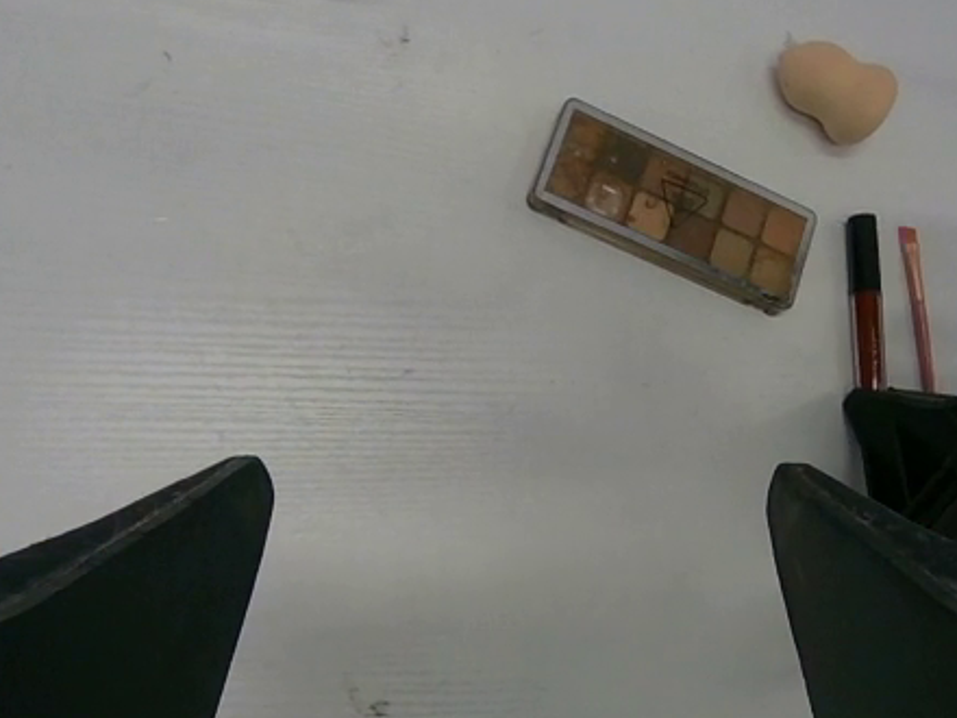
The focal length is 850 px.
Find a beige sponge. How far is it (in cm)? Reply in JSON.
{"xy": [834, 88], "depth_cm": 38.5}
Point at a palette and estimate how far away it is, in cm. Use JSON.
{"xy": [675, 203], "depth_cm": 38.0}
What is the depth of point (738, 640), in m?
0.364
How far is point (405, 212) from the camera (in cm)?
35.3
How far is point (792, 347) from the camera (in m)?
0.392
